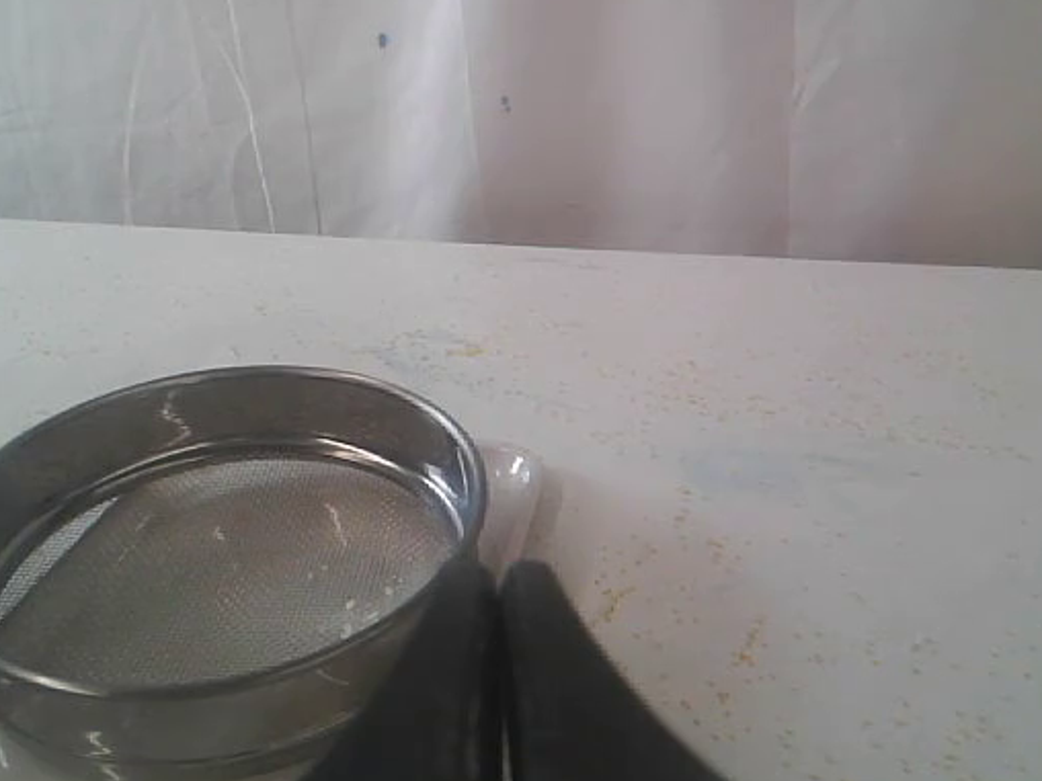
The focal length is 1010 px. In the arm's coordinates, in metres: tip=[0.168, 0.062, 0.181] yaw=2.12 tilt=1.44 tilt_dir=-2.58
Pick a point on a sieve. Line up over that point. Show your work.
Sieve: at (195, 710)
Going straight down, the gripper lands: below the picture
Error right in the picture ~ -0.091 m
Error up in the picture ~ 0.132 m
Picture right, in the arm's axes = (cos(yaw), sin(yaw)) = (cos(2.12), sin(2.12)) = (-0.522, 0.853)
Picture up, in the arm's axes = (-sin(yaw), cos(yaw)) = (-0.853, -0.522)
Move = error right * picture right + error up * picture up = -0.091 * (-0.522, 0.853) + 0.132 * (-0.853, -0.522) = (-0.065, -0.147) m
Target = tip + move = (0.168, 0.062) + (-0.065, -0.147) = (0.103, -0.085) m
Length of the move = sqrt((-0.065)**2 + (-0.147)**2) = 0.161 m
Lined up before moving (within 0.02 m)? 0.161 >= 0.02, so no
